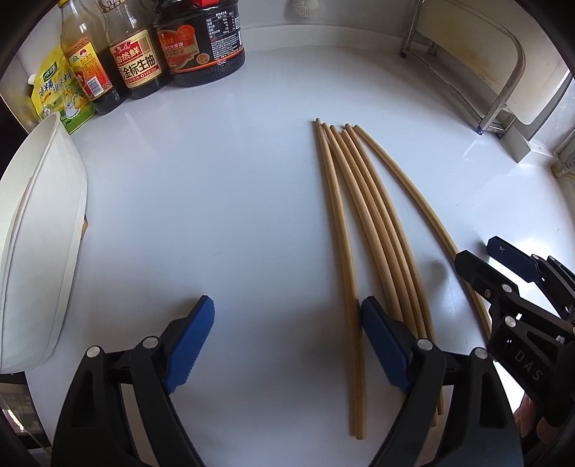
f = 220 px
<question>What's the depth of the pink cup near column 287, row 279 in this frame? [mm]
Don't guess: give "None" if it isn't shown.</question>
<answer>None</answer>
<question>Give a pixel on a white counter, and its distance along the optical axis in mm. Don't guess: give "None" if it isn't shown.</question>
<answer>column 216, row 201, 142 millimeters</answer>
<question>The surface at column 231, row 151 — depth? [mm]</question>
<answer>158 millimeters</answer>
